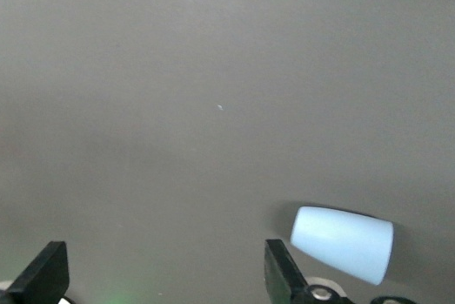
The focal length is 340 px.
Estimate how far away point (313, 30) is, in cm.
42.4
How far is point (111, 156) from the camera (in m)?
0.573
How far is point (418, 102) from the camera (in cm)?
39.7
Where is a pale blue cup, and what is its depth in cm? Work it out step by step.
Pixel: (353, 243)
Edge pixels: (335, 267), (348, 213)
Size in pixels = sqrt((348 - 335)^2 + (267 - 213)^2) = 56 px
Real size ≈ 6.8 cm
Depth = focal length * real size / size in pixels = 340 * 6.8 / 56 = 41.3 cm
